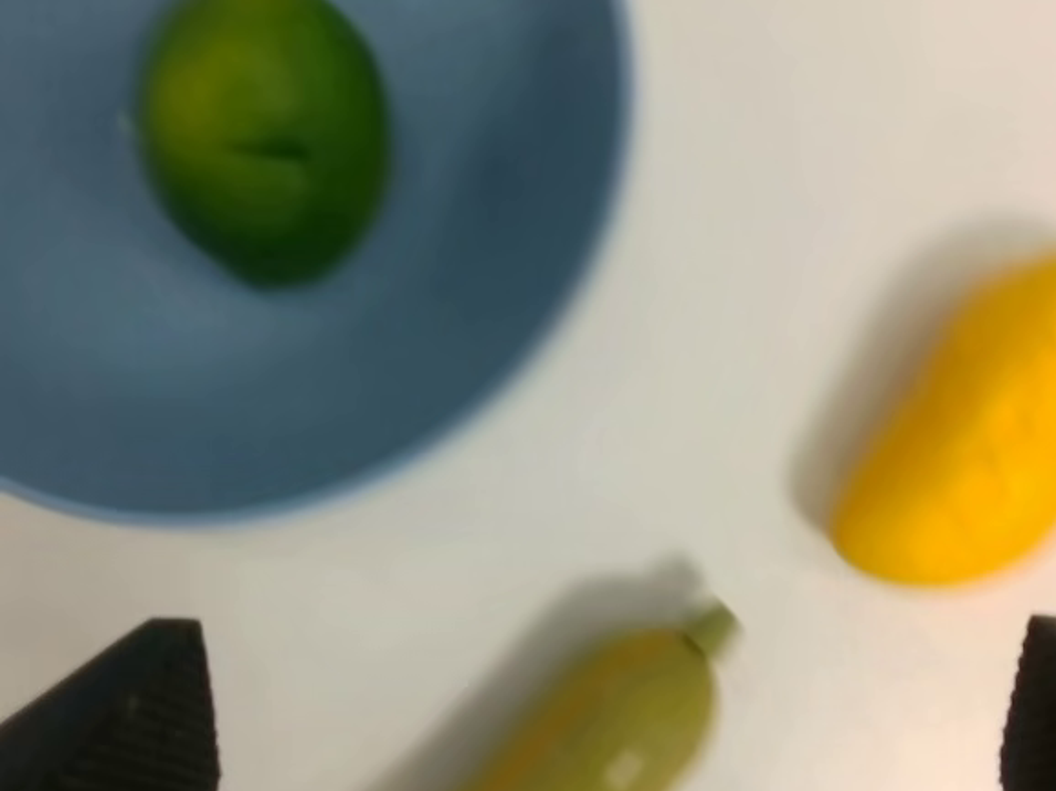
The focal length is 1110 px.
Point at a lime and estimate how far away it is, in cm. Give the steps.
Position in the image: (262, 108)
Edge pixels: (141, 136), (388, 136)
Span in the image = 388 - 141 = 247 px
Real span ~ 6.0 cm
Depth = focal length * real span / span in the image = 1110 * 6.0 / 247 = 27.0 cm
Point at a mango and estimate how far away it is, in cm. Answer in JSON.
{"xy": [1033, 382], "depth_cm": 30.2}
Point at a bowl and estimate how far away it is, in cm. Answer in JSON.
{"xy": [172, 391], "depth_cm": 30.0}
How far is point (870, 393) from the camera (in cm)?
35.0
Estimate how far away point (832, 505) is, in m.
0.348
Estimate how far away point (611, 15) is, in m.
0.275
